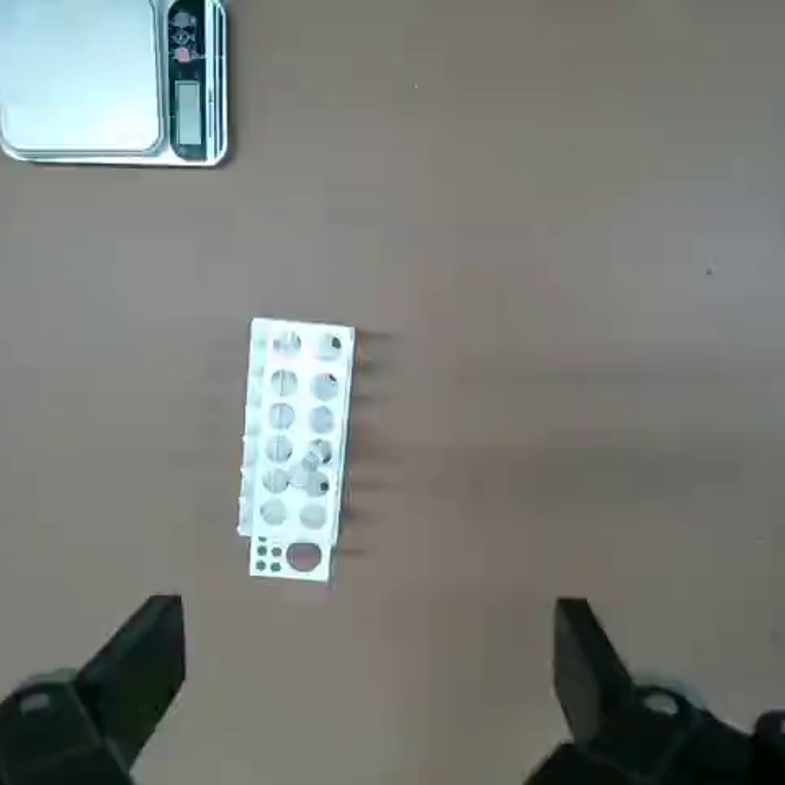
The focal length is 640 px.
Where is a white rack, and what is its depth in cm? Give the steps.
Pixel: (298, 450)
Opposite edges: (287, 578), (304, 322)
Size in the image = sqrt((304 - 287)^2 + (578 - 322)^2) = 257 px
Physical size ≈ 22.2 cm
Distance = focal length * physical size / size in the image = 640 * 22.2 / 257 = 55.3 cm
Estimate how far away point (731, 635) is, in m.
0.676
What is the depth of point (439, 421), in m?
0.636
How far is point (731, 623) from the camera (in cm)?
67.4
